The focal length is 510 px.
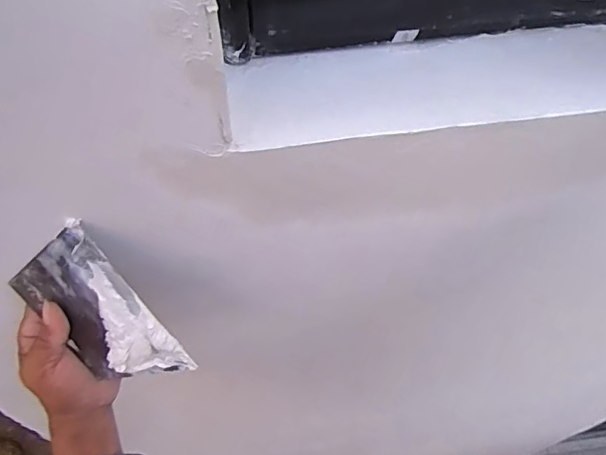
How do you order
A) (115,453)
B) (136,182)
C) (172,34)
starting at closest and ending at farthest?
(172,34) → (136,182) → (115,453)

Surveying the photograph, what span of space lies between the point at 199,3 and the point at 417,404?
979 mm

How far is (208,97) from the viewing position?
275mm

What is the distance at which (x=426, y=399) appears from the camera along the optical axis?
3.368 feet

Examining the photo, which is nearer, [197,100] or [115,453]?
[197,100]

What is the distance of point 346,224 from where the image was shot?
1.371ft

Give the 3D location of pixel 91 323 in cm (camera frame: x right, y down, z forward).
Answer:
(-17.4, 7.8, 40.8)

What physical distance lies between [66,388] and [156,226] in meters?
0.156

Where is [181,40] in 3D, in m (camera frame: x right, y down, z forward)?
(-0.058, -0.089, 0.238)

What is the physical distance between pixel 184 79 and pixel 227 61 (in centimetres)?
10.3

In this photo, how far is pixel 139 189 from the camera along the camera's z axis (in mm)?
332

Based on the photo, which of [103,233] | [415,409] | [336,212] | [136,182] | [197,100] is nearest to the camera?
[197,100]

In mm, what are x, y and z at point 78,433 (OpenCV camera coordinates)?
(-191, 174, 422)

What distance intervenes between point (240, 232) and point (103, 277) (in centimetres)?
11.0

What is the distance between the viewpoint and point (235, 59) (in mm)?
355

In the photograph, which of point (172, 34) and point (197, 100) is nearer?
point (172, 34)

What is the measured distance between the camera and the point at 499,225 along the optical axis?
462 mm

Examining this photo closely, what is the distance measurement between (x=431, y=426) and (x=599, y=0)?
1.017 m

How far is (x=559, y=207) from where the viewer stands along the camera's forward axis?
1.503 feet

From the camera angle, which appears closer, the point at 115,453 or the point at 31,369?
the point at 31,369

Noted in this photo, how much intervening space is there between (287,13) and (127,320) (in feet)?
0.820

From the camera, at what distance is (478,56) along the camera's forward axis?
0.383 metres

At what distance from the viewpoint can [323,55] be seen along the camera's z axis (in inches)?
14.71
